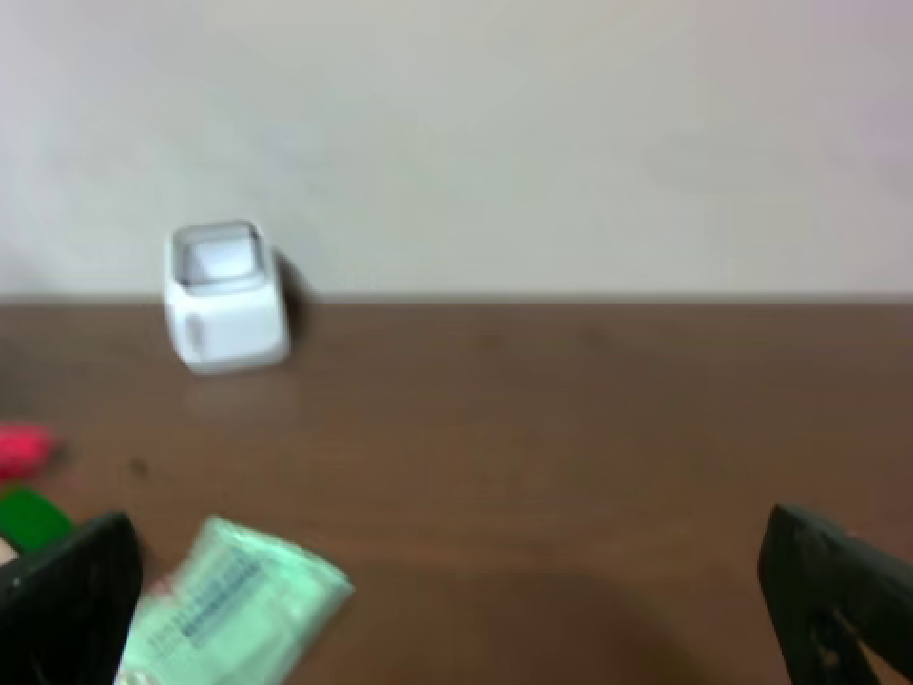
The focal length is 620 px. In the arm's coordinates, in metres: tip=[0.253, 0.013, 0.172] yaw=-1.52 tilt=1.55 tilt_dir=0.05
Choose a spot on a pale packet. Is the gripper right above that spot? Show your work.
Pale packet: pixel (227, 590)
Where the gripper would land: below the image
Offset right in the image ≈ -0.108 m
Offset up in the image ≈ 0.134 m
Image right, in the arm's axes = (cos(yaw), sin(yaw)) = (cos(-1.52), sin(-1.52)) = (0.051, -0.999)
Image up, in the arm's axes = (-sin(yaw), cos(yaw)) = (0.999, 0.051)
Move = offset right × image right + offset up × image up = -0.108 × (0.051, -0.999) + 0.134 × (0.999, 0.051) = (0.128, 0.115) m
Target = tip + move = (0.253, 0.013) + (0.128, 0.115) = (0.381, 0.128) m
Length of the move = √(0.128² + 0.115²) = 0.172 m
Lined up (within 0.02 m)? 0.172 ≥ 0.02, so no
